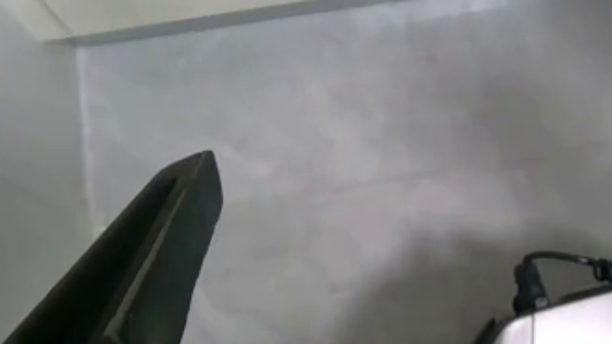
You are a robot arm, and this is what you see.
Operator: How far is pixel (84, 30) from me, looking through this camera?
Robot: about 76.2cm
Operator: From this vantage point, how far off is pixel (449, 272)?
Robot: about 76.6cm
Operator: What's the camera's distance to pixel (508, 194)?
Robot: about 79.4cm
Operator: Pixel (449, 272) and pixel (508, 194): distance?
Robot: about 13.6cm
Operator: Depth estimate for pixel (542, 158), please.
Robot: about 80.5cm
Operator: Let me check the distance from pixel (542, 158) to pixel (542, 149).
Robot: about 1.4cm
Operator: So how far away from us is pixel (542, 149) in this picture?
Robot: about 81.0cm
